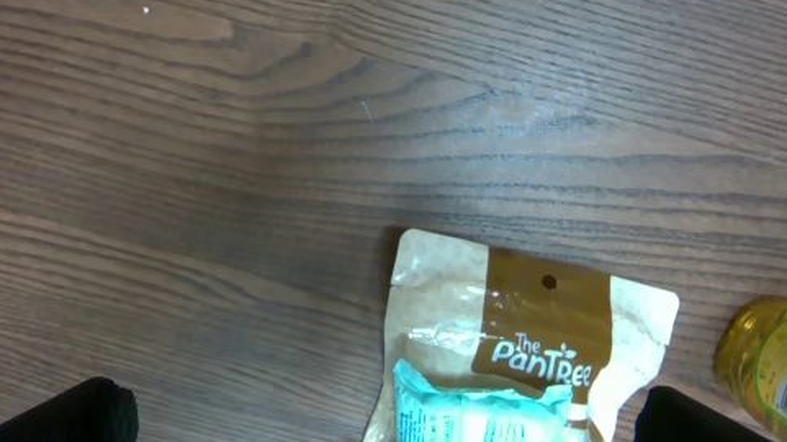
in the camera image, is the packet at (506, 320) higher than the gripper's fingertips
yes

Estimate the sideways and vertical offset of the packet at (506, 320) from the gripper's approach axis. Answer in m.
right 0.059 m, down 0.075 m

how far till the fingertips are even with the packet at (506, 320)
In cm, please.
about 12.9 cm

